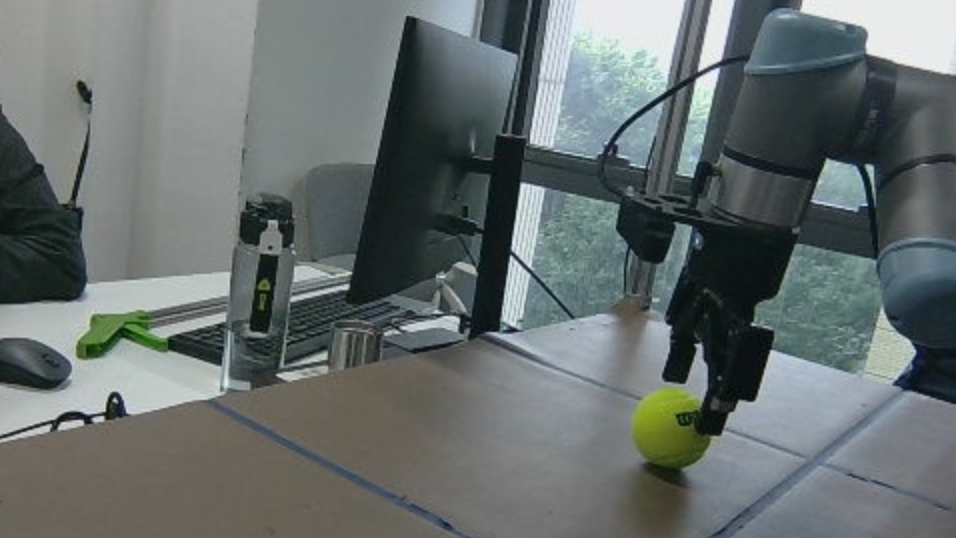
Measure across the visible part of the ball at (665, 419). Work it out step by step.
Actual span ≈ 6.7 cm
Edges: (658, 390), (679, 467)
Span in the image = sqrt((679 - 658)^2 + (467 - 390)^2) = 80 px
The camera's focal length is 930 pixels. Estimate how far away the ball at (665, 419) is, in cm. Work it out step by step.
Distance = focal length * actual span / span in the image = 930 * 6.7 / 80 = 77.9 cm
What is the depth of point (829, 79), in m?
0.639
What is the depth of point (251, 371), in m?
1.046
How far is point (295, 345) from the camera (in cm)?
123.9
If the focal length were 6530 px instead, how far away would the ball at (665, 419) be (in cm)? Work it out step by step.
Distance = focal length * actual span / span in the image = 6530 * 6.7 / 80 = 546.9 cm
